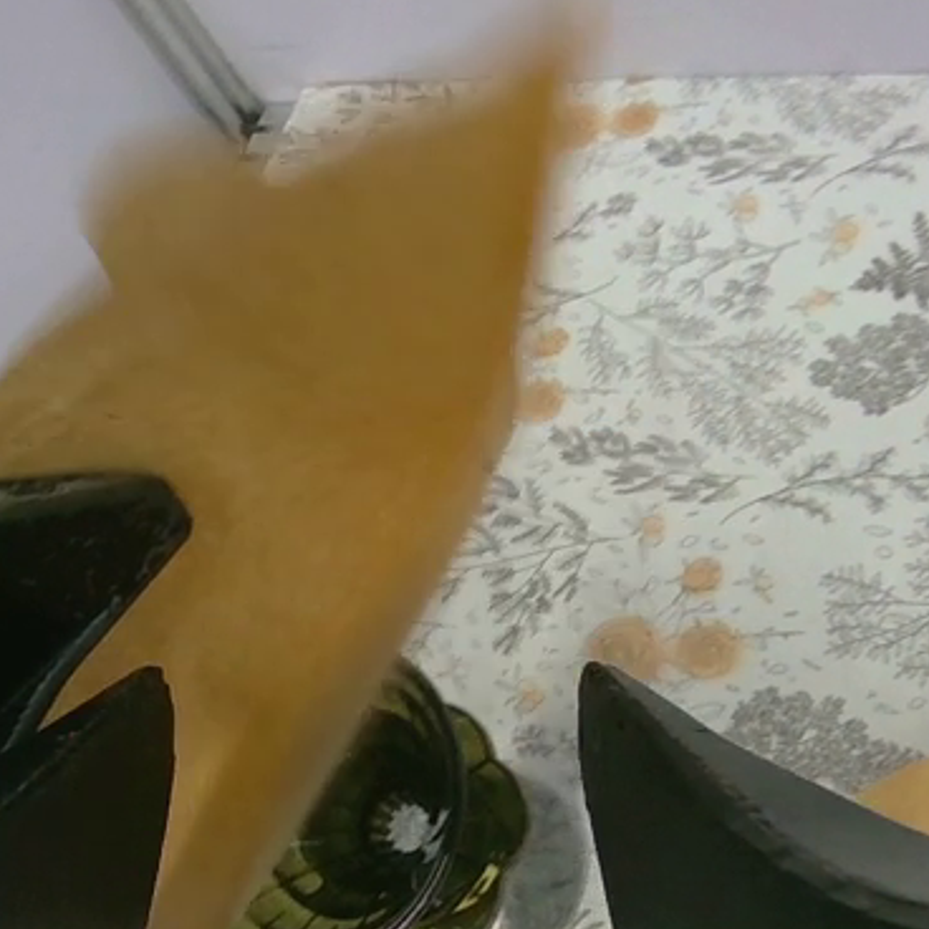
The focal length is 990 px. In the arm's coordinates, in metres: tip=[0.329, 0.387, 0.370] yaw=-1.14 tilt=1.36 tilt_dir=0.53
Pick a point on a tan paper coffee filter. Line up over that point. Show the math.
Tan paper coffee filter: at (316, 445)
Where the gripper would land: (369, 697)
Gap right in the picture ~ 0.009 m, ignoring height (the point only appears left of the landing spot because of the viewpoint)
Gap up in the picture ~ 0.024 m
Picture right, in the arm's axes = (cos(yaw), sin(yaw)) = (cos(-1.14), sin(-1.14)) = (0.418, -0.909)
Picture up, in the arm's axes = (-sin(yaw), cos(yaw)) = (0.909, 0.418)
Move = gap right * picture right + gap up * picture up = 0.009 * (0.418, -0.909) + 0.024 * (0.909, 0.418) = (0.026, 0.002) m
New position = tip + move = (0.329, 0.387) + (0.026, 0.002) = (0.355, 0.389) m
Length of the move = sqrt(0.026**2 + 0.002**2) = 0.026 m
Lined up to begin with (within 0.02 m)? 0.026 >= 0.02, so no
